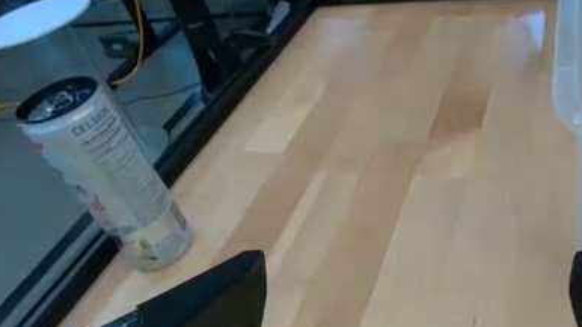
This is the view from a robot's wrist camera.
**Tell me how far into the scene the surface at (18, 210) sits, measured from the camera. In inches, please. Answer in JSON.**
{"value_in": 87}

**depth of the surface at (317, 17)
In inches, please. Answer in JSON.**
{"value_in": 29}

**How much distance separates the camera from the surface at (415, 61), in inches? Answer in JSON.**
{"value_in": 22}

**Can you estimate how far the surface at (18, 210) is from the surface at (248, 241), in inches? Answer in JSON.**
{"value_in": 83}

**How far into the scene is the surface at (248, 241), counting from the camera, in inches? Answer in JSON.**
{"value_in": 17}

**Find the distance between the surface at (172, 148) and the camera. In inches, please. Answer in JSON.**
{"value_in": 21}

